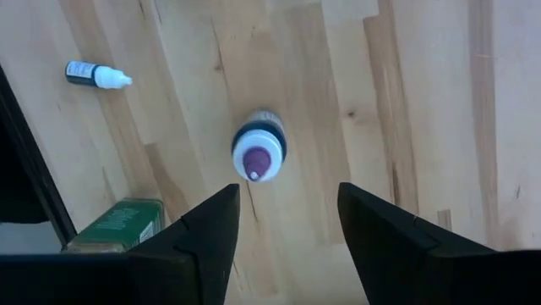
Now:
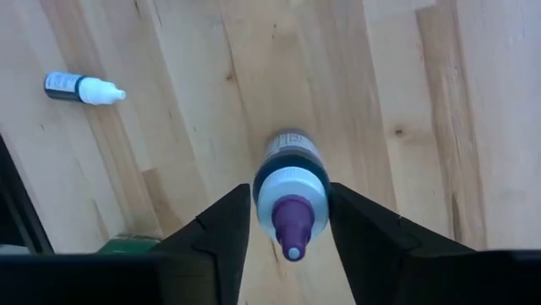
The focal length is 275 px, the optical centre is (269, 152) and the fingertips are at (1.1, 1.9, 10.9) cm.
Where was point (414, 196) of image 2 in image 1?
[363, 165]
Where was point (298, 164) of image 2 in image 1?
[267, 128]
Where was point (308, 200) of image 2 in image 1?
[269, 151]
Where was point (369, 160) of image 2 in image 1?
[328, 136]
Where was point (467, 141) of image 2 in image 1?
[403, 123]
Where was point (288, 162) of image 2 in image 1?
[261, 126]
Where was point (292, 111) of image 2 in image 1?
[266, 94]
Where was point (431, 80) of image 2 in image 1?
[375, 74]
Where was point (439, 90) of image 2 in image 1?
[381, 82]
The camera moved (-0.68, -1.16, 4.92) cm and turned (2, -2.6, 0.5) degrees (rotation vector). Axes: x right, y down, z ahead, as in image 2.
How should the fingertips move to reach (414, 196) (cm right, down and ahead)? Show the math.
Match in image 1: (363, 165)
Lens distortion: small
Corrected for the turn = (363, 165) rotated by (-2, 2.6, -0.5) degrees = (378, 174)
Shift in x = 378 - 414 = -36 px
Pixels from centre = 378 - 269 = 109 px
Depth = (focal length * move right - pixels from centre * move ahead) / shift = (275 * (-0.68) - 109 * 4.92) / (-36) = (-187 - 536.28) / (-36) = -723.28 / (-36) = 20.1 cm
Right of the camera = (x - centre x) * depth / focal length = (414 - 269) * 20.1 / 275 = 10.6 cm
Down from the camera = (y - centre y) * depth / focal length = (196 - 152) * 20.1 / 275 = 3.2 cm
From the fingertips = (right, down, depth) - fingertips = (10.6, 3.2, 20.1) - (1.1, 1.9, 10.9) = (9.5, 1.3, 9.2) cm
Between the fingers? no
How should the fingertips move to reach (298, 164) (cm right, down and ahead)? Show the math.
Match in image 1: (267, 128)
Lens distortion: small
Corrected for the turn = (267, 128) rotated by (-2, 2.6, -0.5) degrees = (279, 138)
Shift in y = 138 - 164 = -26 px
Pixels from centre = 138 - 152 = -14 px
Depth = (focal length * move down - pixels from centre * move ahead) / shift = (275 * (-1.16) - (-14) * 4.92) / (-26) = (-319 - (-68.88)) / (-26) = -250.12 / (-26) = 9.6 cm
Right of the camera = (x - centre x) * depth / focal length = (298 - 269) * 9.6 / 275 = 1.0 cm
Down from the camera = (y - centre y) * depth / focal length = (164 - 152) * 9.6 / 275 = 0.4 cm
From the fingertips = (right, down, depth) - fingertips = (1.0, 0.4, 9.6) - (1.1, 1.9, 10.9) = (-0.1, -1.5, -1.3) cm
Between the fingers? maybe
